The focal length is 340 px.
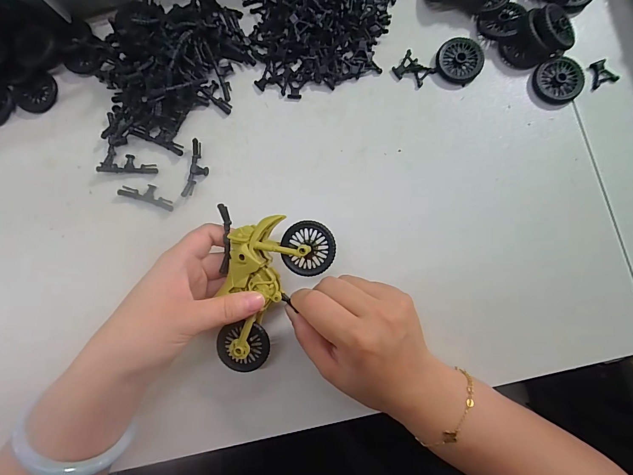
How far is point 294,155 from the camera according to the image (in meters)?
0.285

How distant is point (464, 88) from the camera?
0.281 metres

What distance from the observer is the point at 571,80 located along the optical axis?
27.0cm

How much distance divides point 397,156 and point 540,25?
0.146 m

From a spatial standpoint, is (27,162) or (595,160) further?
(27,162)

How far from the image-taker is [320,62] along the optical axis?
0.279 meters

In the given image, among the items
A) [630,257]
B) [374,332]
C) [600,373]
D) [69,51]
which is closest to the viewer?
[374,332]

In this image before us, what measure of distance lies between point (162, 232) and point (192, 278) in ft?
0.253

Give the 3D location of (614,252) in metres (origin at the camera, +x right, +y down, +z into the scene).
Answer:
(0.235, 0.012, 0.266)

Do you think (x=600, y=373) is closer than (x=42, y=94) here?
No

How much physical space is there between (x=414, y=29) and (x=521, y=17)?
0.081 meters

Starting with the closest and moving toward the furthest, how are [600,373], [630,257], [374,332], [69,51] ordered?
[374,332] → [630,257] → [69,51] → [600,373]

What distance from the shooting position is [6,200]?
29.2 centimetres

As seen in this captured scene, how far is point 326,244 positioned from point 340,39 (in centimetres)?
17.3

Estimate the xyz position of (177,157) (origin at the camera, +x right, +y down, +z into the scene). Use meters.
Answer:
(-0.119, -0.068, 0.288)

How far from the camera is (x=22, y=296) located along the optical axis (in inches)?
11.20

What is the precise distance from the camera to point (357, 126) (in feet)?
0.930

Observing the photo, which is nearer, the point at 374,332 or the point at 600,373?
the point at 374,332

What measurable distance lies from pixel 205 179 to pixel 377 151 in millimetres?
146

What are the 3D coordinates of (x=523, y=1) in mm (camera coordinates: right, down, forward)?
(174, -198, 283)

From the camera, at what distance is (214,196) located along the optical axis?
11.27 inches

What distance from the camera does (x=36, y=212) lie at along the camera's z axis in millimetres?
289

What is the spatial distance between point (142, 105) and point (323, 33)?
159 mm
